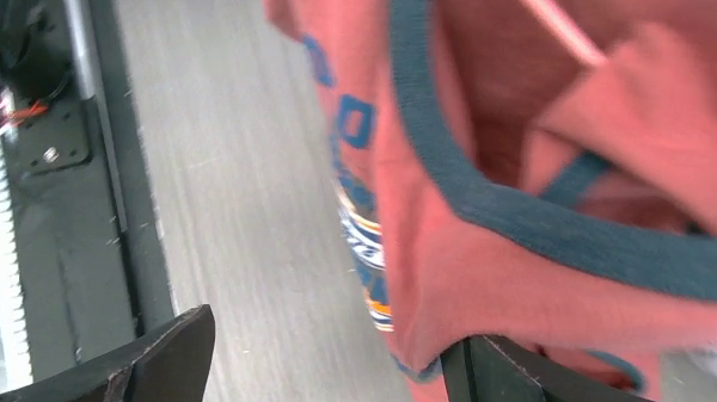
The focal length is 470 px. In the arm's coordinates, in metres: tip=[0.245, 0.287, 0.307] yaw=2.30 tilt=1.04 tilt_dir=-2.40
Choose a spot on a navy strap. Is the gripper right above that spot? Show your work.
Navy strap: at (665, 263)
Where the gripper would land: (338, 336)
Gap right in the picture ~ 0.086 m
Gap up in the picture ~ 0.014 m
Picture right, in the arm's axes = (cos(yaw), sin(yaw)) = (cos(2.30), sin(2.30)) = (-0.666, 0.746)
Picture up, in the arm's axes = (-sin(yaw), cos(yaw)) = (-0.746, -0.666)
Move = gap right * picture right + gap up * picture up = 0.086 * (-0.666, 0.746) + 0.014 * (-0.746, -0.666) = (-0.068, 0.055) m
Goal = tip + move = (0.245, 0.287) + (-0.068, 0.055) = (0.177, 0.342) m
Length of the move = sqrt((-0.068)**2 + 0.055**2) = 0.087 m
Lined up (within 0.02 m)? 0.087 >= 0.02, so no
